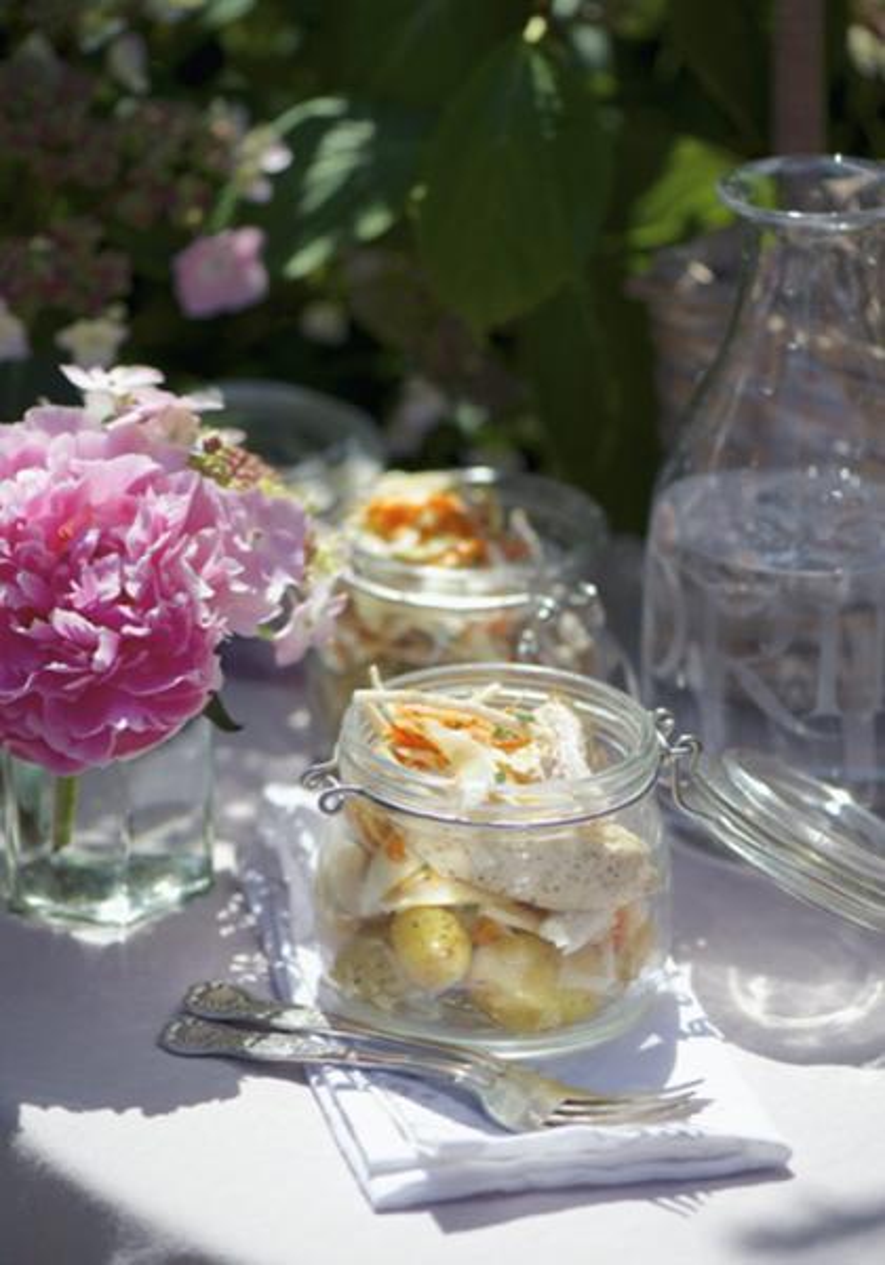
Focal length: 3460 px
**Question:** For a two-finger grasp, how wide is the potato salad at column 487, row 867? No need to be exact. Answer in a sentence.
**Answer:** My estimate is 4 inches.

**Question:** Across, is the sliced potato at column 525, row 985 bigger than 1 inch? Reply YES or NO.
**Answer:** YES.

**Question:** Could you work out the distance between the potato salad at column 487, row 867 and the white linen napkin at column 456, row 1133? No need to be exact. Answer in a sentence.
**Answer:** That's roughly 3 inches.

